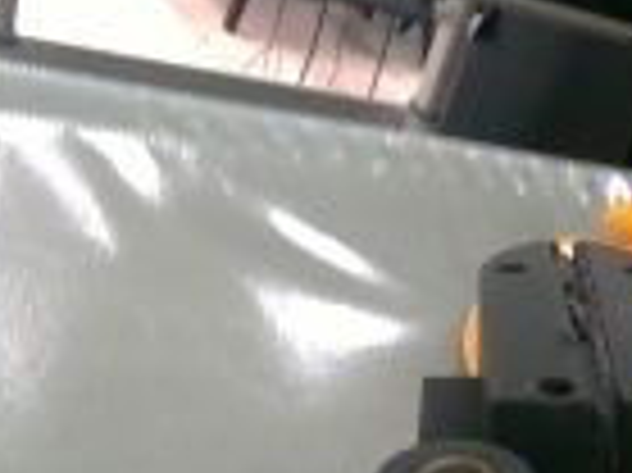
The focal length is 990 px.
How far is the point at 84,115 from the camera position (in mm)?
289

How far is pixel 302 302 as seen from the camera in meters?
0.25

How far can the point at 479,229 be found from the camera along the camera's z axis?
31.2 cm

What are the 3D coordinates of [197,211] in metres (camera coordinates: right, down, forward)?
(-0.029, -0.006, 0.269)

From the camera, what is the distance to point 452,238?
302 mm

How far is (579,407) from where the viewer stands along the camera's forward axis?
3.14 inches

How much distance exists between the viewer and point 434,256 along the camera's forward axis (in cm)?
28.9

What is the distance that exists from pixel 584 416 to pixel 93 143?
21.8 centimetres

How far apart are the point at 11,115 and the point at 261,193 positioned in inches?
2.59

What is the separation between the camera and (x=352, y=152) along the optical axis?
32.1 cm

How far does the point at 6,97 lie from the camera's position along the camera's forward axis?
11.19 inches

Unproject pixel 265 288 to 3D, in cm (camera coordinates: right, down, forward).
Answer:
(-1.1, 1.3, 25.2)

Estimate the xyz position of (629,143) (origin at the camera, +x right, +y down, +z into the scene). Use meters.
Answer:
(0.548, -0.165, 1.683)

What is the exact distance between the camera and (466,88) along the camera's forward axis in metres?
2.13

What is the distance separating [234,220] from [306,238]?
20mm
